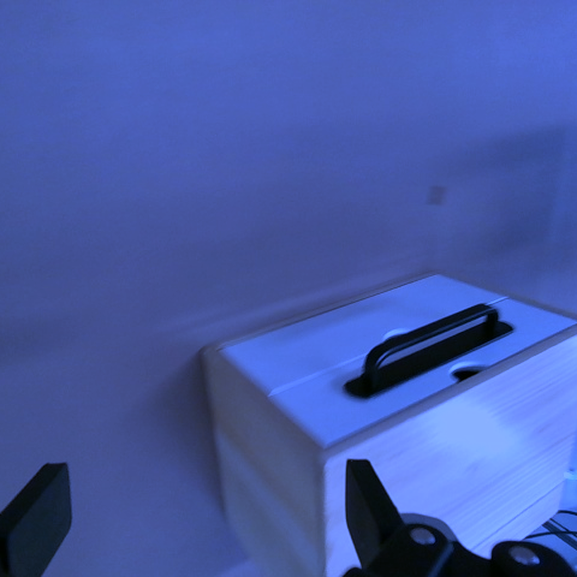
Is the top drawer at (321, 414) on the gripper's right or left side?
right

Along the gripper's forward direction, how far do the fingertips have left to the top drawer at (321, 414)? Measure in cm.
20.3 centimetres

